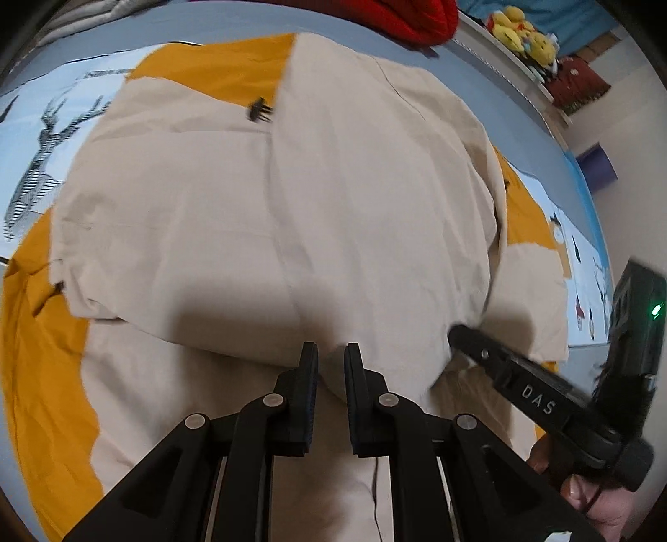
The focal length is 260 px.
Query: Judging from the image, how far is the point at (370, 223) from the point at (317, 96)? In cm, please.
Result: 11.2 centimetres.
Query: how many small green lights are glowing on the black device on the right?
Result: there's one green light.
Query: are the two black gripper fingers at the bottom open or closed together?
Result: they're open, with a gap between them.
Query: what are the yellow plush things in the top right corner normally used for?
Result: playing with or cuddling
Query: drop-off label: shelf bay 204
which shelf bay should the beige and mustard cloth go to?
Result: it should go to shelf bay 204.
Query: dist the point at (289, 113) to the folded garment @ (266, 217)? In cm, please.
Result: 8.2 centimetres.
